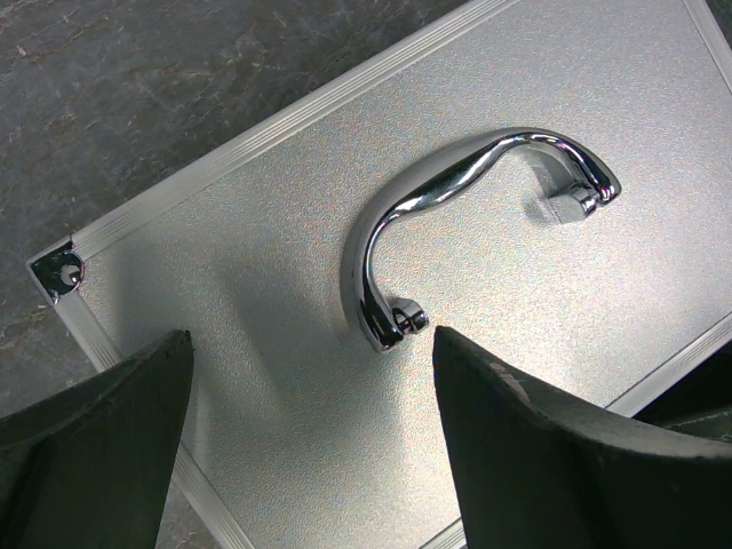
1. the depth at the chrome handle (inches)? Tell me briefly.
Roughly 6 inches.
2. So is the chrome handle left of the fingers, or right of them? Tell me briefly.
I'd say right.
